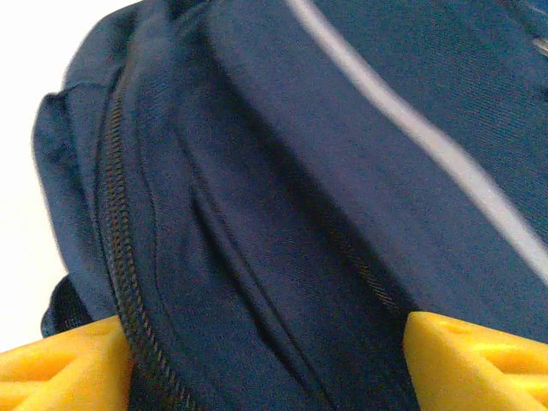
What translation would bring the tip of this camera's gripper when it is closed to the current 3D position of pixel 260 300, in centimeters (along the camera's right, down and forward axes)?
(-0.6, -0.7, 0.6)

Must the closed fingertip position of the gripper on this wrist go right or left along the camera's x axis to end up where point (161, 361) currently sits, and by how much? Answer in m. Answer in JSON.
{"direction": "left", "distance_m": 0.025}

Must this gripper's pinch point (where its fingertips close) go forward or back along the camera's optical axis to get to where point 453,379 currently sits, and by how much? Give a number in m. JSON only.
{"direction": "back", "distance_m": 0.024}

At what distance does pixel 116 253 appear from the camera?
0.07 m

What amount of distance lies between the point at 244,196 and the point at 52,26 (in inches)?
5.49

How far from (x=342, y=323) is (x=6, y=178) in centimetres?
14.8

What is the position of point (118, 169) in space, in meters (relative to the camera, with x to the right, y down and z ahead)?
(-0.038, -0.009, 0.081)

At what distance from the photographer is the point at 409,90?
0.16m

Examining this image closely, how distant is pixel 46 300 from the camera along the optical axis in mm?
136

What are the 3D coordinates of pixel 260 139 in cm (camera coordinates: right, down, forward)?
(-0.5, -2.4, 12.3)

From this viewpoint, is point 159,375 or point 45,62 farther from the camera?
point 45,62

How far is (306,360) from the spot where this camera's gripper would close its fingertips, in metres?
0.01

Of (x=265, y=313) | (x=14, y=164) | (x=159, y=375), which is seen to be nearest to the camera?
(x=159, y=375)

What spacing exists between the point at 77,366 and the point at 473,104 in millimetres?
191

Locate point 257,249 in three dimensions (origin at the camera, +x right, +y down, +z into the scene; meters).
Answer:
(-0.005, 0.014, 0.107)

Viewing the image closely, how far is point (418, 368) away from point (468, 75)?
15.4 cm

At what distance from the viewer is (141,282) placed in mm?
72

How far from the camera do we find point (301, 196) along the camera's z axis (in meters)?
0.12

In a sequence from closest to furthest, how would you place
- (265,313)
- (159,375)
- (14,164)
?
(159,375) < (265,313) < (14,164)

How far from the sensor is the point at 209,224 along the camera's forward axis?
0.10 metres

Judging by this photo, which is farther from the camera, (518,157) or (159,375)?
(518,157)

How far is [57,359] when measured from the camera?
71mm

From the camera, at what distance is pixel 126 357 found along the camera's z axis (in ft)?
0.26

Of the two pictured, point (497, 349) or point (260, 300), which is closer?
point (497, 349)

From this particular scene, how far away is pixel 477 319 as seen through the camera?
11.5cm

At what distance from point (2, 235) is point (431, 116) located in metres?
0.19
